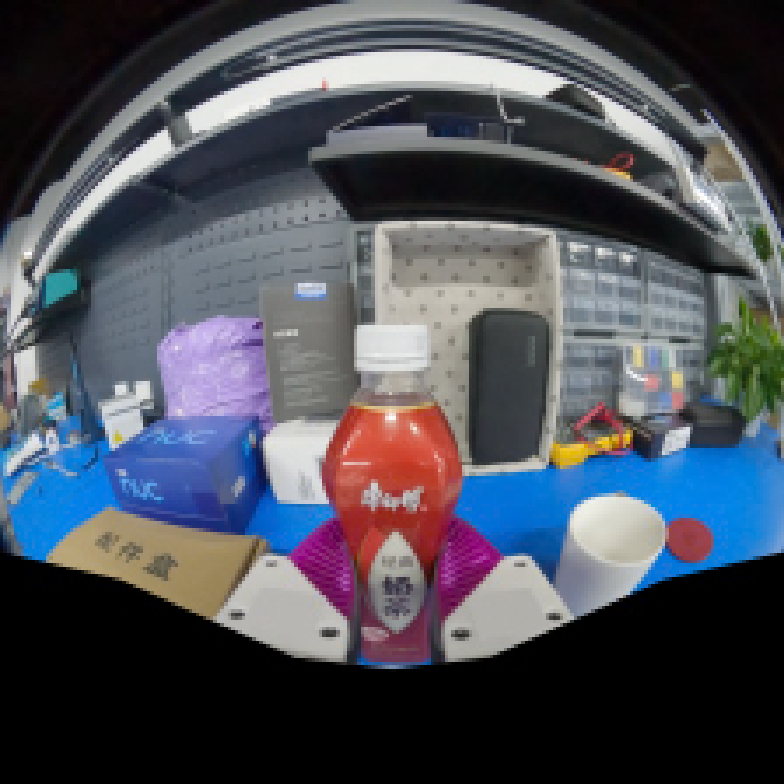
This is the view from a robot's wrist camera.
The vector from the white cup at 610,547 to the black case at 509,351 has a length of 27.1 centimetres.
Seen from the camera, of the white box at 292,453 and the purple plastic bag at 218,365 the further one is the purple plastic bag.
